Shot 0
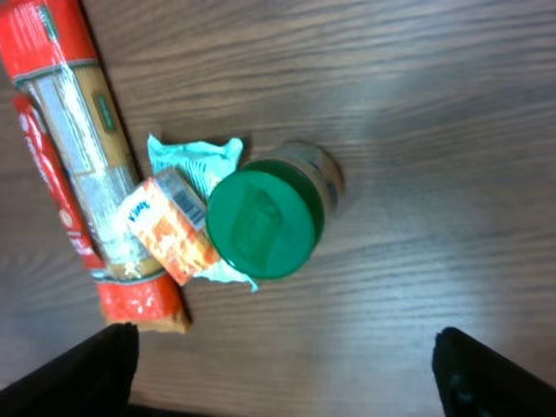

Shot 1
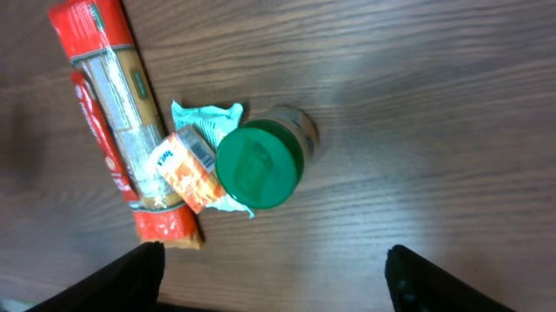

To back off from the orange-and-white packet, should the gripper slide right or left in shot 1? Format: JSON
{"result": "right"}
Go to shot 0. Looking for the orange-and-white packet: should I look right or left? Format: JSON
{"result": "left"}
